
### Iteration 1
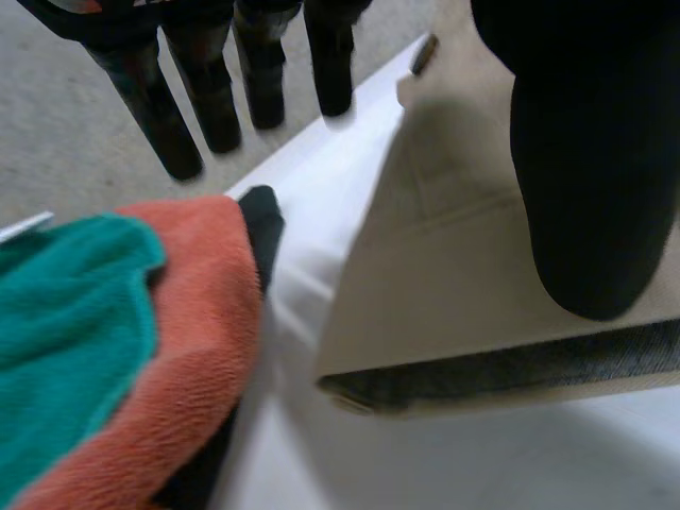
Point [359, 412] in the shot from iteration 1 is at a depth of 14.0 centimeters.

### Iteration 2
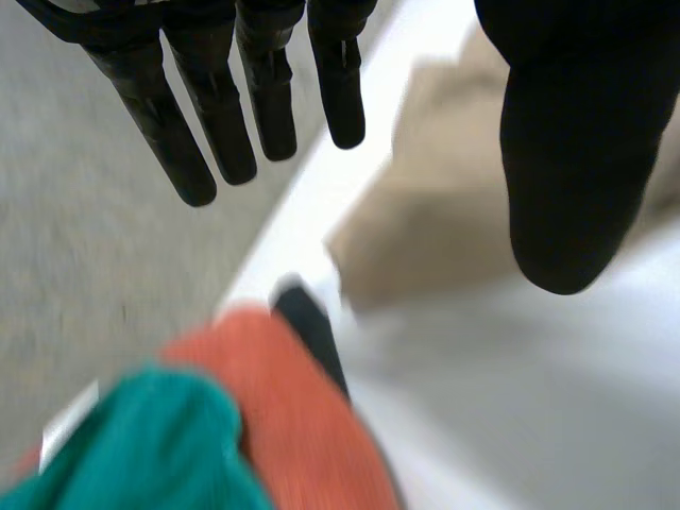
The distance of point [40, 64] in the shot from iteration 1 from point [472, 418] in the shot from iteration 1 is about 57.9 centimeters.
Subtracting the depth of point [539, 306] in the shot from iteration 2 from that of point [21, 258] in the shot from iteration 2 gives 27.6 centimeters.
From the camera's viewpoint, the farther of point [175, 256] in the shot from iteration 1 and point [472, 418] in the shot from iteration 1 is point [175, 256] in the shot from iteration 1.
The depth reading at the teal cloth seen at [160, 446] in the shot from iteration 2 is 23.1 centimeters.
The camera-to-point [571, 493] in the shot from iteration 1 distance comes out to 9.1 centimeters.
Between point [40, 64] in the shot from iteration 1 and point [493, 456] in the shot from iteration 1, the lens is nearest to point [493, 456] in the shot from iteration 1.
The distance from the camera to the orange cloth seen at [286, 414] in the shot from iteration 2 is 21.6 centimeters.
